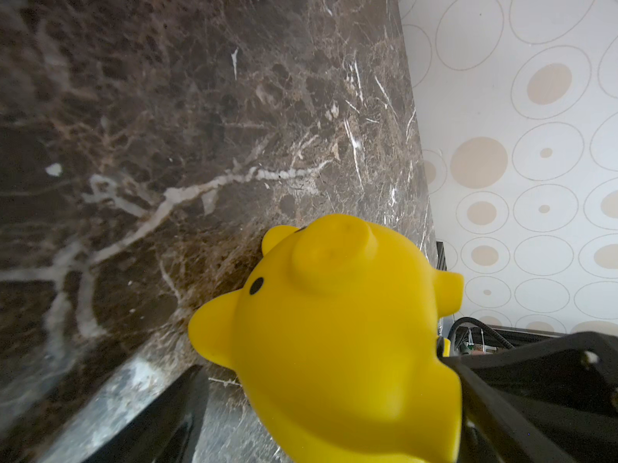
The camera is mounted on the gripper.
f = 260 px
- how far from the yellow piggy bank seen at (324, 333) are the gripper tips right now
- 0.9 in
